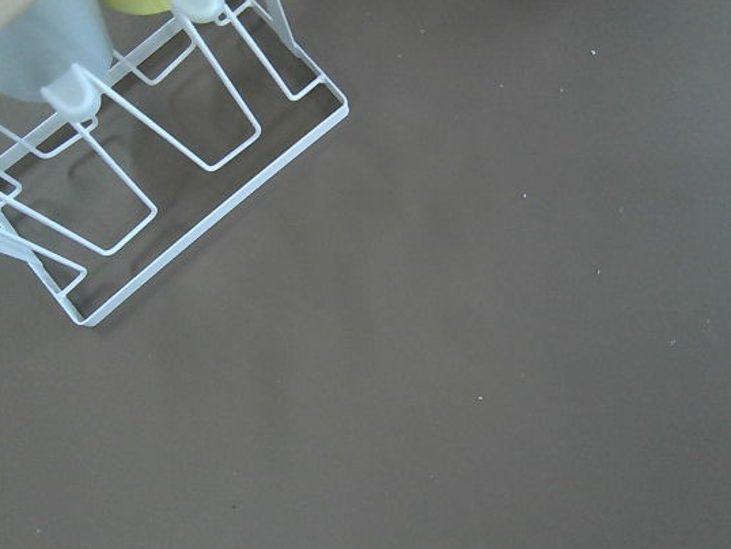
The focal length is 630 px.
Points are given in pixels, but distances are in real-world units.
* **direct distance the spot at 136,173–the spot at 503,325:** 26.4 cm
* **proximity winner the spot at 61,48 vs the spot at 139,383:** the spot at 61,48
* **the spot at 136,173 depth (from camera):** 43.0 cm
* **range to the spot at 387,498:** 38.0 cm
* **the spot at 503,325 depth (from camera):** 39.4 cm
